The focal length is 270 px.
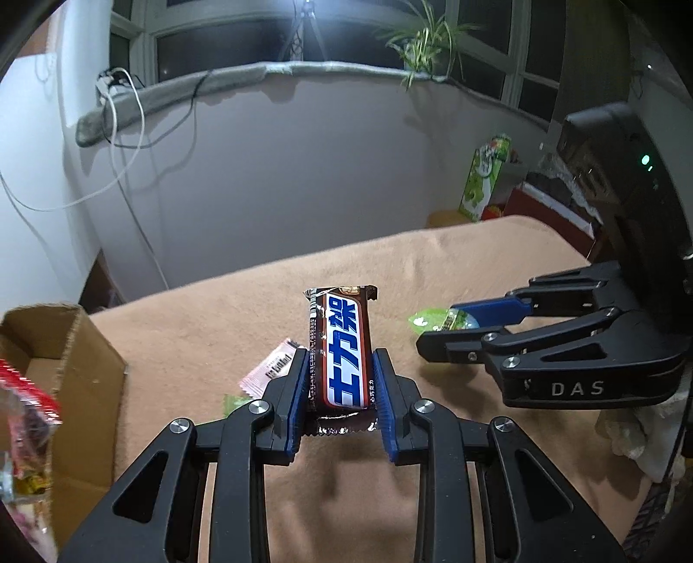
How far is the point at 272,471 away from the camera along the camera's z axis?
11.5cm

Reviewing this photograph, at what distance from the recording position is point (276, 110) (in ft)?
1.481

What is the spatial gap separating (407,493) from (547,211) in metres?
0.811

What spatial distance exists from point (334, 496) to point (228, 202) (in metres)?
0.592

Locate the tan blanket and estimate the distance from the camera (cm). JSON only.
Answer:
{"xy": [216, 328], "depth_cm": 17.9}

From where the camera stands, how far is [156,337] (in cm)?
16.6

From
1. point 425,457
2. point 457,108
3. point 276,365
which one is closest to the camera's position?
point 425,457

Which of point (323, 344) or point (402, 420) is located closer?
point (402, 420)

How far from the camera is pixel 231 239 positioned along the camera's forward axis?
61.3cm

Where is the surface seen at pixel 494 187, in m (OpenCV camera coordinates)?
(0.487, -0.317, 0.705)

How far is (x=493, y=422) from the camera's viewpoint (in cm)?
6.7

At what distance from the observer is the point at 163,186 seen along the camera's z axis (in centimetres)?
45.3

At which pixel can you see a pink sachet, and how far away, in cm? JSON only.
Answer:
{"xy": [270, 365], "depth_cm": 15.7}

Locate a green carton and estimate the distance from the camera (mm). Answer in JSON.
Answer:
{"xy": [484, 178], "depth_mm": 723}

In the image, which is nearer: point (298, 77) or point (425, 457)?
point (425, 457)

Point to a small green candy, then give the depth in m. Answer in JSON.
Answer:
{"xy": [234, 400], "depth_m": 0.138}

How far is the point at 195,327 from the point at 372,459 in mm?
152

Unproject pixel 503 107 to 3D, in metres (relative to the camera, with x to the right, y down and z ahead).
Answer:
(0.544, -0.604, 0.615)

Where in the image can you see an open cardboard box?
(66, 372)

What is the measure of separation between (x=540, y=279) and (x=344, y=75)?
559 millimetres

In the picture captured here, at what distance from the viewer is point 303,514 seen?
0.327 ft

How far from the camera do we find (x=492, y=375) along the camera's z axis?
0.091 metres
